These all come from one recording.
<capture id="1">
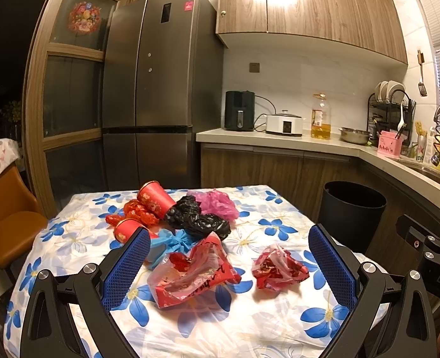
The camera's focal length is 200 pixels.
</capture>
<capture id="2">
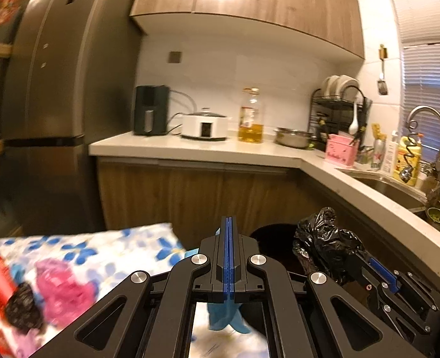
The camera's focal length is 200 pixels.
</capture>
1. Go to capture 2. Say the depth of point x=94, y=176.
2.6 feet.
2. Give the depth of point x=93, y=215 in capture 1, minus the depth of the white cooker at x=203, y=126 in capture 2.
-1.8 feet.
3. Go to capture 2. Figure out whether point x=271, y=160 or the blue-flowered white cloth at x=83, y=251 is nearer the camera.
The blue-flowered white cloth at x=83, y=251.
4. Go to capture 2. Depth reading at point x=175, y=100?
4.0 feet.
